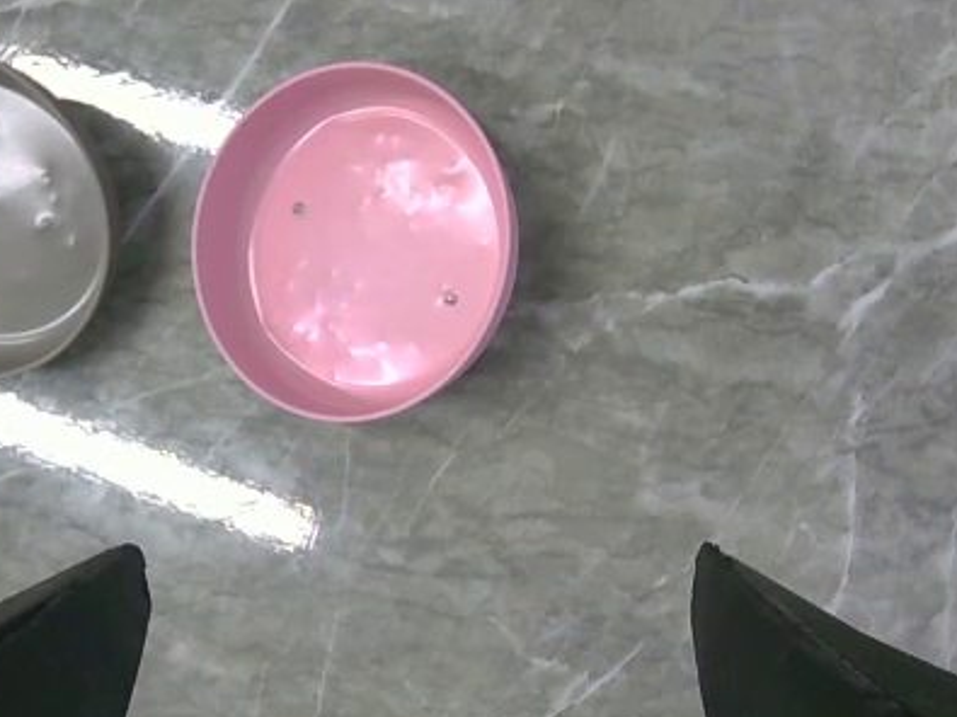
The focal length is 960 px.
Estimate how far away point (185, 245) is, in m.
0.341
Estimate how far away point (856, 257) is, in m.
0.306
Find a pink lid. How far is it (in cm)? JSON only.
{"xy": [357, 209], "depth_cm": 32.2}
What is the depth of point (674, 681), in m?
0.332
